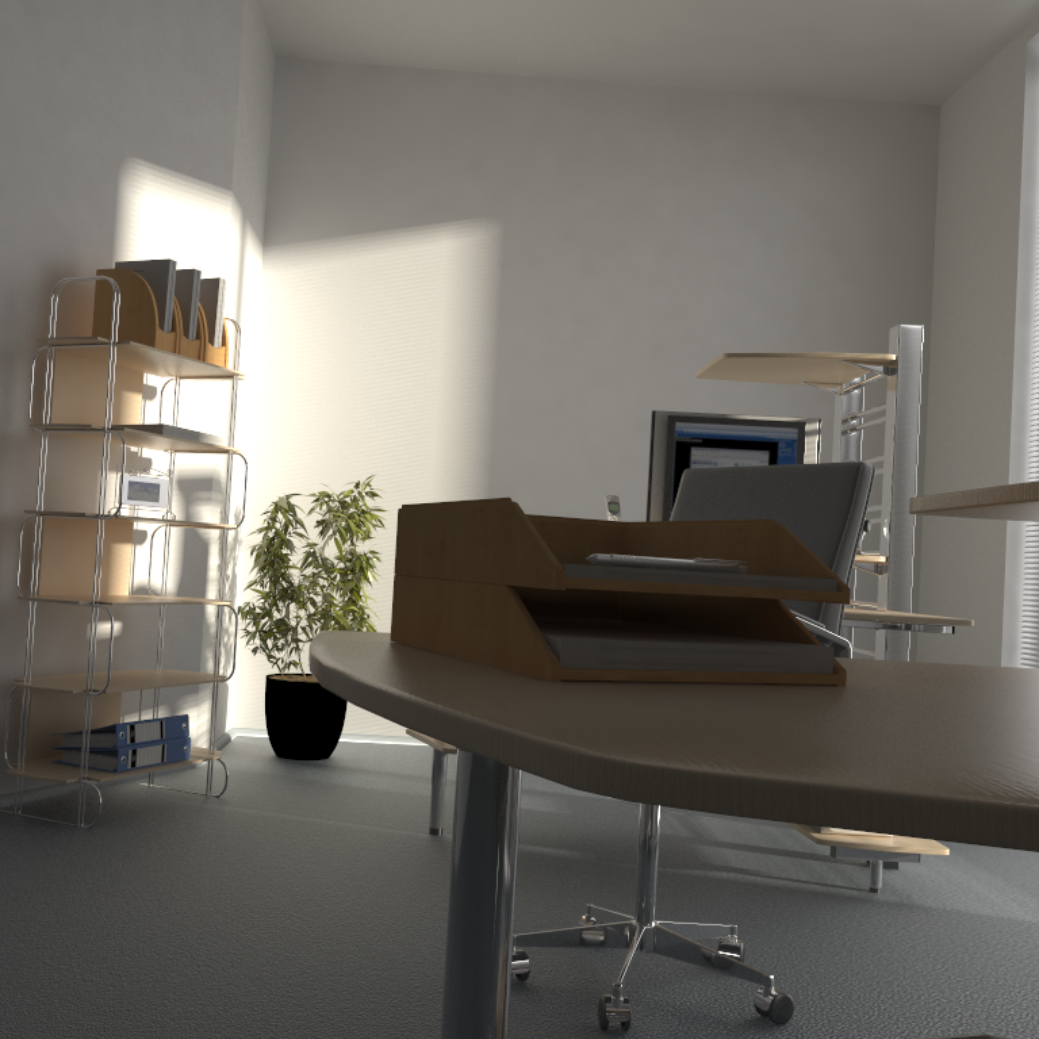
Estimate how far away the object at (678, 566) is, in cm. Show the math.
Endpoints: (631, 562), (745, 566)
Physical size ≈ 8.2 cm
Apparent size = √((745 - 631)² + (566 - 562)²) = 114 px
Focal length ≈ 1200 px
Distance from the camera = focal length × physical size / apparent size = 1200 × 8.2 / 114 = 86.3 cm
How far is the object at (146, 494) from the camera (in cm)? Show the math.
Endpoints: (114, 494), (172, 494)
Physical size ≈ 18.1 cm
Apparent size = 172 - 114 = 58 px
Distance from the camera = focal length × physical size / apparent size = 1200 × 18.1 / 58 = 374.5 cm
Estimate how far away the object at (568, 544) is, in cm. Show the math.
Endpoints: (395, 532), (830, 570)
Physical size ≈ 33.5 cm
Apparent size = √((830 - 395)² + (570 - 532)²) = 437 px
Distance from the camera = focal length × physical size / apparent size = 1200 × 33.5 / 437 = 92.0 cm
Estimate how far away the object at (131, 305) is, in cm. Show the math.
Endpoints: (92, 333), (174, 333)
Physical size ≈ 25.4 cm
Apparent size = 174 - 92 = 82 px
Distance from the camera = focal length × physical size / apparent size = 1200 × 25.4 / 82 = 371.7 cm
